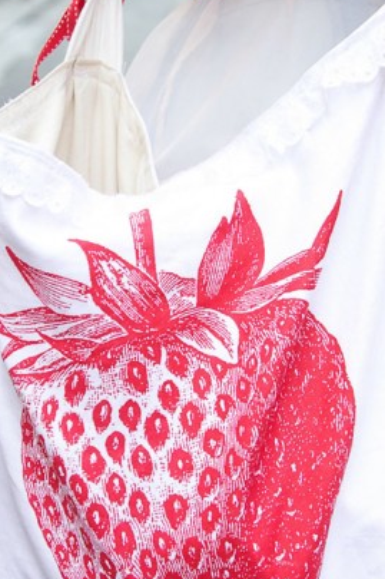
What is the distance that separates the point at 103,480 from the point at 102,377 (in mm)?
90

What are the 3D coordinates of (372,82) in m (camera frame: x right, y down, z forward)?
(0.16, -0.18, 1.15)

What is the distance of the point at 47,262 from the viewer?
115cm

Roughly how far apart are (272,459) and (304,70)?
0.39 m

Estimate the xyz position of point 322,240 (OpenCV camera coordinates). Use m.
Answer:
(0.11, -0.04, 1.13)

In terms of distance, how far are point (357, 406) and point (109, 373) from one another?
0.22 meters

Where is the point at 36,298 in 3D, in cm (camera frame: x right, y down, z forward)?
(-14, 1, 117)

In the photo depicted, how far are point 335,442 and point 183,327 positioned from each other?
0.54 ft

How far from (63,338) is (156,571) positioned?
218 mm

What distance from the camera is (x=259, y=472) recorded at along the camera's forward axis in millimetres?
1105

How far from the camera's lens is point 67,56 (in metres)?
1.28

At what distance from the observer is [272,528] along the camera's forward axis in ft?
3.60

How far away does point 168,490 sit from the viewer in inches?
43.5

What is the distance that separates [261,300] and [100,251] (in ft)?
0.48

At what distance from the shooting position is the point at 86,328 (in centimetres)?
116

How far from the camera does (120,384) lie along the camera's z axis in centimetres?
114

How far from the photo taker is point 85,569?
114 cm

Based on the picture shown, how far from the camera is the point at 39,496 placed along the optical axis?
3.84 ft
